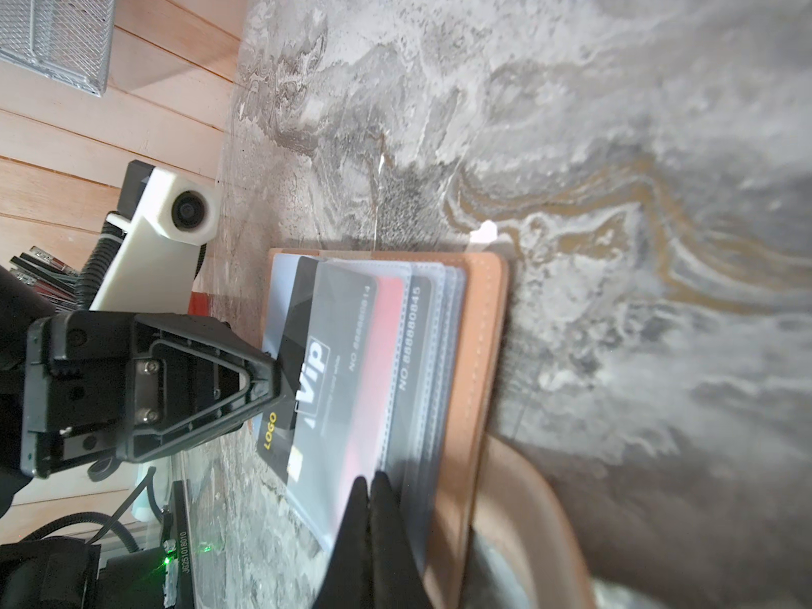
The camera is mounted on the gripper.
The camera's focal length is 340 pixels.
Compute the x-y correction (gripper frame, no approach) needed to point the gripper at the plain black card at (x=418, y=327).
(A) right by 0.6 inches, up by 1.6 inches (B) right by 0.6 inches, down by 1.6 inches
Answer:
A
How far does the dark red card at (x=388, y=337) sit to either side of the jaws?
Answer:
Right by 0.3 inches.
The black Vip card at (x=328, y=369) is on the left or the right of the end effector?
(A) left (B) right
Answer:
A
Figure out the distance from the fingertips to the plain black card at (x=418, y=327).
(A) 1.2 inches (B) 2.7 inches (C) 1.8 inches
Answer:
C
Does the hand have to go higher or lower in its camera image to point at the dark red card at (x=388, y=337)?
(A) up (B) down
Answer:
A
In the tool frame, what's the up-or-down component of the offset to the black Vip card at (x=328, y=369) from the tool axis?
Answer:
Up by 0.4 inches.
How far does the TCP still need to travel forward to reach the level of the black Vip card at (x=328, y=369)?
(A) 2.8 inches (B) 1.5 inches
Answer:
B
